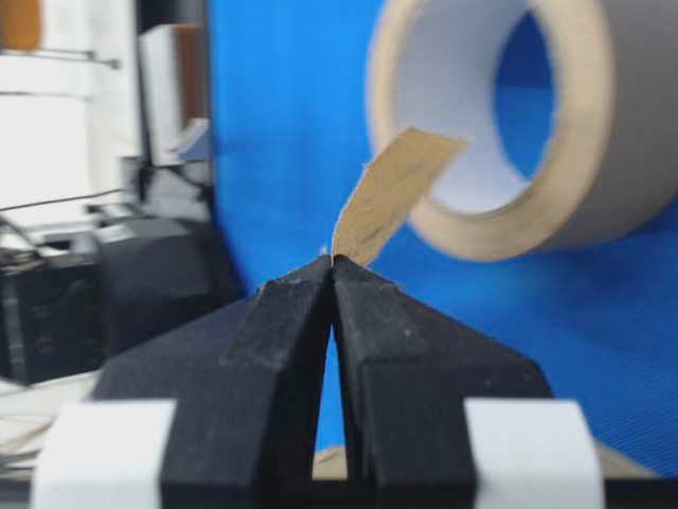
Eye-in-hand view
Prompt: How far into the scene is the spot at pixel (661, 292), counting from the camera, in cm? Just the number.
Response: 20.2

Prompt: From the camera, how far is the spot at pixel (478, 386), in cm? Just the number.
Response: 7.1

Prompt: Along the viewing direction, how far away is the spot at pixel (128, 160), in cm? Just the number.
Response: 62.9

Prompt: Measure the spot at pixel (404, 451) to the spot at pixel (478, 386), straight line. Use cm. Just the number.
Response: 1.2

